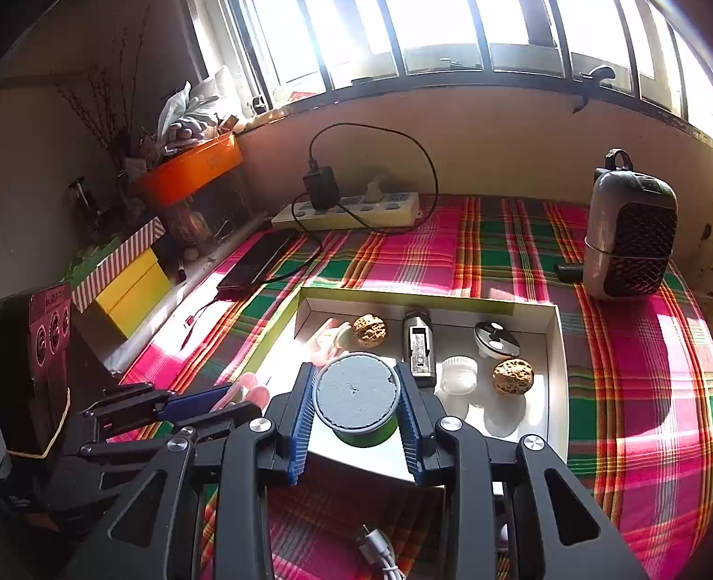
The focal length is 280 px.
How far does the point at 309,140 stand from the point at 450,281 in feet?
1.295

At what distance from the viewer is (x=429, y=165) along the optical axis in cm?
44.5

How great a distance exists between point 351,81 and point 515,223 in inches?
14.28

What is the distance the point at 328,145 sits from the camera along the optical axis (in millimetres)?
483

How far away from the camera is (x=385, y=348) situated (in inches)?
9.52

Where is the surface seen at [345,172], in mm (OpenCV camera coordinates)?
(-21, -227, 510)

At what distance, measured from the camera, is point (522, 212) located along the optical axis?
0.372m

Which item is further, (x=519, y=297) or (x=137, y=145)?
(x=137, y=145)

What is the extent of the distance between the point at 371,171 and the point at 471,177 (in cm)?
18.3

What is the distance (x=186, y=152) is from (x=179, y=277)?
241 millimetres

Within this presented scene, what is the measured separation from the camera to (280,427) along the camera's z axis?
76 mm

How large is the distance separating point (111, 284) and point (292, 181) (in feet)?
1.365

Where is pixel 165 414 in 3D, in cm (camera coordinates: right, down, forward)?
(-11.8, 7.6, 13.1)

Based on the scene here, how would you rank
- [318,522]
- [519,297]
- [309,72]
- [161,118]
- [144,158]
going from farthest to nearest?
[309,72]
[144,158]
[161,118]
[519,297]
[318,522]

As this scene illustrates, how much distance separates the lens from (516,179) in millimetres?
394

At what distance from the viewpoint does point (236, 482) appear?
0.052 m

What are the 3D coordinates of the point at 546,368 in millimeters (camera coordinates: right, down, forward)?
(154, 61, 182)

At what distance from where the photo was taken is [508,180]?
1.320ft

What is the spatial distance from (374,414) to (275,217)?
0.470 meters

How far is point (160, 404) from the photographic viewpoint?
0.442 ft

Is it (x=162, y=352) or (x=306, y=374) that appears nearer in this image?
(x=306, y=374)

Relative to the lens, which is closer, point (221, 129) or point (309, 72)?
point (221, 129)

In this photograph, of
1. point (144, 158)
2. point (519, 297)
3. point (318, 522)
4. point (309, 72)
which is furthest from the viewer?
point (309, 72)
